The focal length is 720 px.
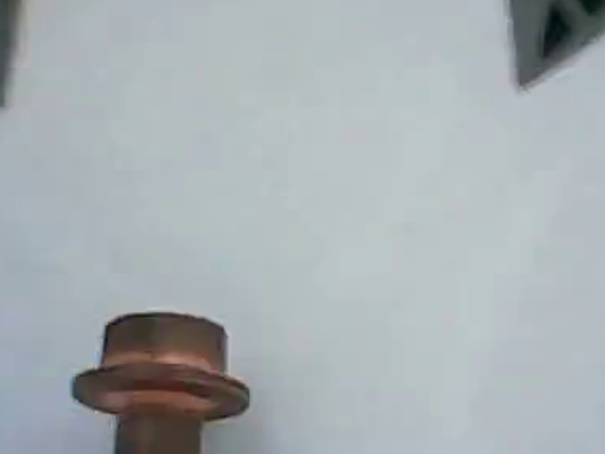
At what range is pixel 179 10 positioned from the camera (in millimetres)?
177

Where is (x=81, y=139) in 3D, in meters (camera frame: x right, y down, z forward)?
(-0.059, -0.023, 0.189)

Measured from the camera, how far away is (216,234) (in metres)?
0.203

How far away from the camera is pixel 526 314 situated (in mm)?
218

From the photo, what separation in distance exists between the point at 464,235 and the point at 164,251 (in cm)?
8.4

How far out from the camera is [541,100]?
19.0 centimetres

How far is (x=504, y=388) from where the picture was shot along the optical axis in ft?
0.752

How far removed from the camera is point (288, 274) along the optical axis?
210 millimetres

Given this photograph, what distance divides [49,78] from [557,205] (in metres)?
0.139

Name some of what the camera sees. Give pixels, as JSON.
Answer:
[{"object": "copper-coloured bolt", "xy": [158, 392]}]

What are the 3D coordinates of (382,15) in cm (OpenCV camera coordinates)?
(1.9, -5.2, 17.9)

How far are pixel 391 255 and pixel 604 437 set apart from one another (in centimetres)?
9.7

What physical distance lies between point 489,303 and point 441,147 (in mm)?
52

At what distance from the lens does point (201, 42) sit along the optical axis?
0.180m

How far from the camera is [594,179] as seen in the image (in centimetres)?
20.0
